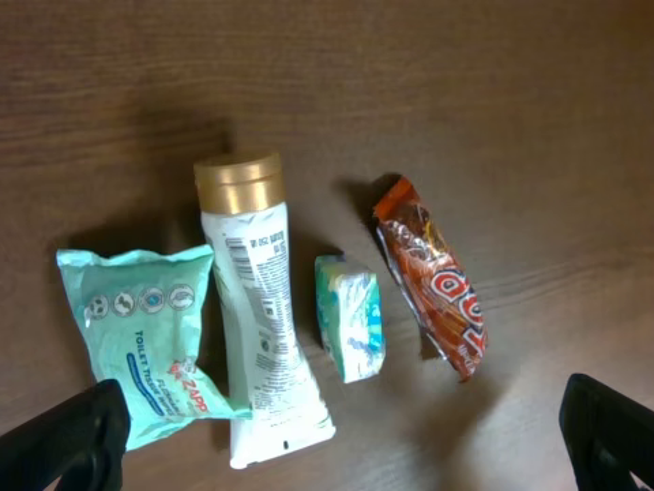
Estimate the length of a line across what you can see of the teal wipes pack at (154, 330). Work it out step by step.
Physical size: about 11.1 cm
Edge pixels: (133, 250), (180, 428)
Size in the image = sqrt((180 - 133)^2 + (428 - 250)^2) = 184 px
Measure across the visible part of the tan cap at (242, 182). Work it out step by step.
Physical size: about 4.6 cm
Edge pixels: (197, 188), (281, 178)
Size in the image = sqrt((281 - 197)^2 + (188 - 178)^2) = 85 px
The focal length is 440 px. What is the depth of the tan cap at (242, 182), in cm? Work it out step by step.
Distance from the camera = focal length * physical size / size in the image = 440 * 4.6 / 85 = 23.8 cm
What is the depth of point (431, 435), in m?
0.39
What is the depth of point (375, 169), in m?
0.32
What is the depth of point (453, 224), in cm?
35.8
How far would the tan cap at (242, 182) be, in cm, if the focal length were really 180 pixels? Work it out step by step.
Distance from the camera = focal length * physical size / size in the image = 180 * 4.6 / 85 = 9.7 cm
